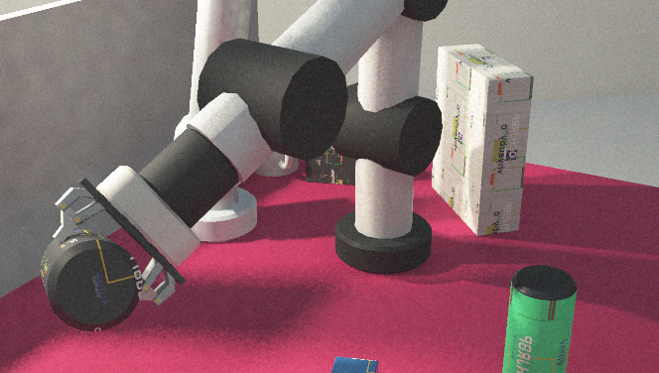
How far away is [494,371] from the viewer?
2.623 ft

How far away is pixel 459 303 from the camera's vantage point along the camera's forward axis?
0.91 meters

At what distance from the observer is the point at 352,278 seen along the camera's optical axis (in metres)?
0.96

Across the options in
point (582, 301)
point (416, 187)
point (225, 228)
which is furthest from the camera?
point (416, 187)

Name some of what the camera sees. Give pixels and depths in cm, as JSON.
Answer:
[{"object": "box", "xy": [481, 137], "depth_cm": 100.8}, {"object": "can", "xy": [537, 343], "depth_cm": 69.0}, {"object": "jar", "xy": [90, 281], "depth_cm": 60.1}]

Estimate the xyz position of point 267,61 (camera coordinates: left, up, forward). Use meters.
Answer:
(0.051, 0.102, 0.689)

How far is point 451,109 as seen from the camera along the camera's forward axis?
1.09 m

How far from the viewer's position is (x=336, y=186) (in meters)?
1.20

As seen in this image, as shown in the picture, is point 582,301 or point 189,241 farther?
point 582,301

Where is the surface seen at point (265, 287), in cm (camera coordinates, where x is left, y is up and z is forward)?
(7.2, -11.3, 94.4)

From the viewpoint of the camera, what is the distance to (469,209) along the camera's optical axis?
1.07 m

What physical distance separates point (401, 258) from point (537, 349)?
0.29 meters

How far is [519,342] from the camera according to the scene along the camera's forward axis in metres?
0.70

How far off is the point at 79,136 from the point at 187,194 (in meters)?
0.51

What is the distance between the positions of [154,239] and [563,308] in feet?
1.09

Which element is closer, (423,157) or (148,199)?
(148,199)

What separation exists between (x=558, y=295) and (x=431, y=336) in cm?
20.7

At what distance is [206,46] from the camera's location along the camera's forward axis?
38.15 inches
